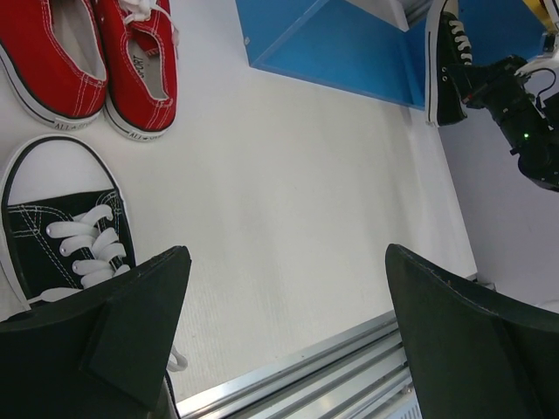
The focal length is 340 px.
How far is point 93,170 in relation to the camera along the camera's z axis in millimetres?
269

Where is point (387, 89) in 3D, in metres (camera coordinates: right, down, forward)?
(0.207, -0.242, 0.682)

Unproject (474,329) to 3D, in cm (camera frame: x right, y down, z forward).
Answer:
(4.3, 2.7, 7.7)

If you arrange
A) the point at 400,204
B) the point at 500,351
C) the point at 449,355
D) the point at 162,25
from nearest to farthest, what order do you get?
1. the point at 500,351
2. the point at 449,355
3. the point at 162,25
4. the point at 400,204

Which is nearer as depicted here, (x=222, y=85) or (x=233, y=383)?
(x=233, y=383)

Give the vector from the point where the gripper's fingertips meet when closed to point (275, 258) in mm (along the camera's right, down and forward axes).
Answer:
(-11, 40, 266)

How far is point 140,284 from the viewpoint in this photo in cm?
10.1

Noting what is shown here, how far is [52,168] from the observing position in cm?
24.9

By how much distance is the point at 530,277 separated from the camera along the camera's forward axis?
0.75 meters

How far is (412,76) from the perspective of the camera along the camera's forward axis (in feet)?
2.54

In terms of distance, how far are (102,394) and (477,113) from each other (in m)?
0.91

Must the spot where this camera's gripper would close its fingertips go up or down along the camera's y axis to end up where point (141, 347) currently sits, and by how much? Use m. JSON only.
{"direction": "down", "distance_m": 0.023}

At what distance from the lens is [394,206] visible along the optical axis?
0.61 metres

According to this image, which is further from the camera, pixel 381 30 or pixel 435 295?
pixel 381 30

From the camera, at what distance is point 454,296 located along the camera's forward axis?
0.09 m

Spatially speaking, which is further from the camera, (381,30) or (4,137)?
(381,30)

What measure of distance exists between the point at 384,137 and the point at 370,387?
43.0 centimetres

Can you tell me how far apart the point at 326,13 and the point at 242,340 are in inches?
21.99

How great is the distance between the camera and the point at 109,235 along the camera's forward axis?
0.24 m

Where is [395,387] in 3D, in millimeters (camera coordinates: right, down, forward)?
(162, 258, 493)

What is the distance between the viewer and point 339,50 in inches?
23.63

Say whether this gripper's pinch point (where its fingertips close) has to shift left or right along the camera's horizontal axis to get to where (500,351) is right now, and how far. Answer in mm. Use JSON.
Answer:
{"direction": "right", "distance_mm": 42}

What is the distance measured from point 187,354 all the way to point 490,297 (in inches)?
11.77

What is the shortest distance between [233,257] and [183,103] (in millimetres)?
183

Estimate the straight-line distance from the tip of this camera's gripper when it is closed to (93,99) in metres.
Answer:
0.22

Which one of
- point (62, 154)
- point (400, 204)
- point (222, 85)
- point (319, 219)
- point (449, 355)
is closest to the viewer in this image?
point (449, 355)

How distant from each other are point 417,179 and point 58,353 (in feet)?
2.33
